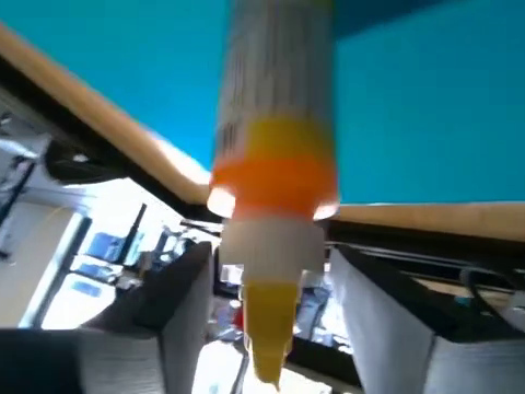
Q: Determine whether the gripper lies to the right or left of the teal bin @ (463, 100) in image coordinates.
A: Left.
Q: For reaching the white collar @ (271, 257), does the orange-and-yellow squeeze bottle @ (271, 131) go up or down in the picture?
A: Down.
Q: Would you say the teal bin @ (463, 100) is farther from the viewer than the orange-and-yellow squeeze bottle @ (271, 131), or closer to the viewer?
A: Farther.
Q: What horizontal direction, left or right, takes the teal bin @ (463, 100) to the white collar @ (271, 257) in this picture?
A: Left.
